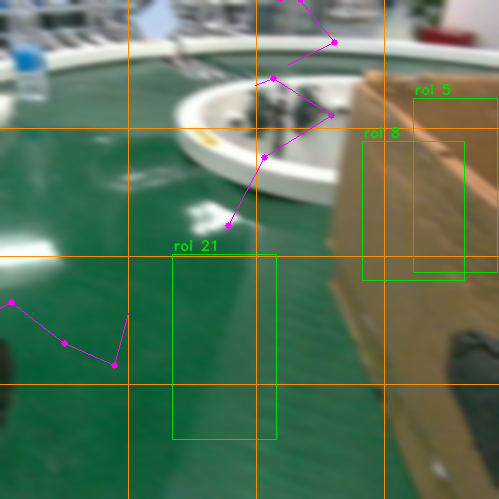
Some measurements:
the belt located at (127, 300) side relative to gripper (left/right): left
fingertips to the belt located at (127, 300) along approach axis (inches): 12.8
